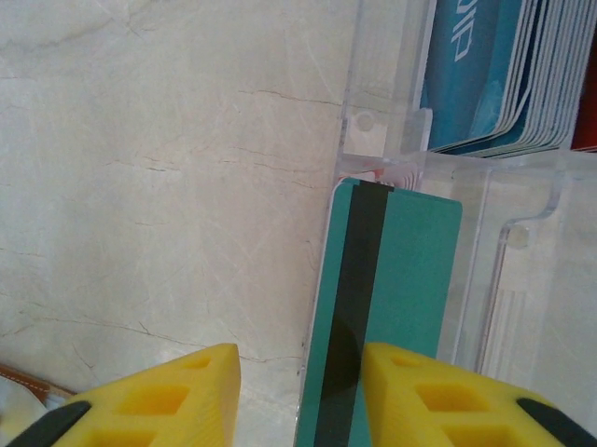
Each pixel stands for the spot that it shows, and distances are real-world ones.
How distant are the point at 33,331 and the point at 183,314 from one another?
0.293ft

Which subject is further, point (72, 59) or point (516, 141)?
point (72, 59)

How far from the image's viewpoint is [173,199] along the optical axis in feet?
0.57

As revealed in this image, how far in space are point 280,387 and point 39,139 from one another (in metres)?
0.17

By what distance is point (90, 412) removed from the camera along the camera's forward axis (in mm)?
61

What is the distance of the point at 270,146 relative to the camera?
163 millimetres

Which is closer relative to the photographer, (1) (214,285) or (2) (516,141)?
(2) (516,141)

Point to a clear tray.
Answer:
(522, 233)

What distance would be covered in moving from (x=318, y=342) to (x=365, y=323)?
12mm

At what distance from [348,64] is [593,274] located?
0.416ft

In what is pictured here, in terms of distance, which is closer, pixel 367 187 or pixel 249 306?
pixel 367 187

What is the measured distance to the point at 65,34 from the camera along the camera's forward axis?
7.17 inches

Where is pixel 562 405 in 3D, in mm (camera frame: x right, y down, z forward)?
(105, 71, 142)

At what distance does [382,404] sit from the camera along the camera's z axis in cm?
7.4

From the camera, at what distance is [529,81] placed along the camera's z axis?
0.236 ft

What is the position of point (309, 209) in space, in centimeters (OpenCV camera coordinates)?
(0.7, -0.6, 16.0)

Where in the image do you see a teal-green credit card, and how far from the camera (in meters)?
[410,270], 0.091 meters

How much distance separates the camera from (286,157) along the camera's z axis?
0.529ft

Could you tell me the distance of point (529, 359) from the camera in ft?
0.47
